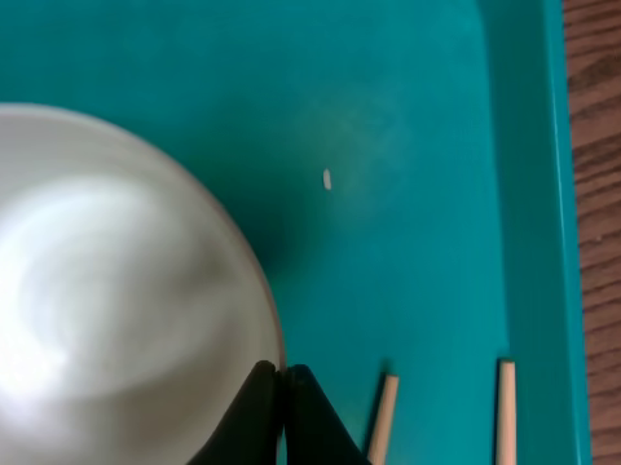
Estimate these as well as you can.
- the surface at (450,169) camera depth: 140 mm
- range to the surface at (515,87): 135 mm
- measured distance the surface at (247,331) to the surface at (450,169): 83 mm
